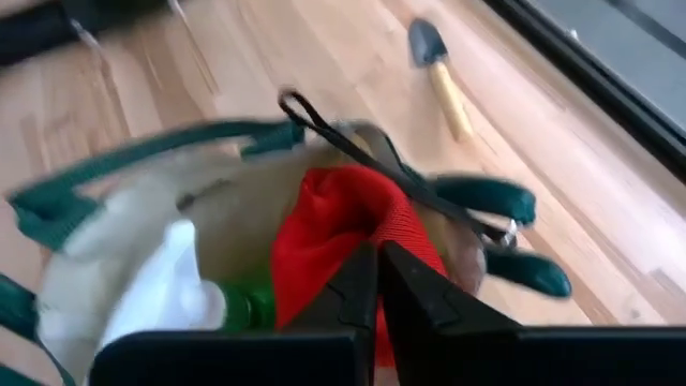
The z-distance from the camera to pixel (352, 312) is 6.2 cm.
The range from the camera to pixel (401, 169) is 15.2 cm.
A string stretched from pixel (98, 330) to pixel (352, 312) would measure 14.2 cm.
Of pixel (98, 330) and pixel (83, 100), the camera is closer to pixel (98, 330).
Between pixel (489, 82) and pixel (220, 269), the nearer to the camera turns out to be pixel (220, 269).
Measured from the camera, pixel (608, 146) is 30.3 cm away.
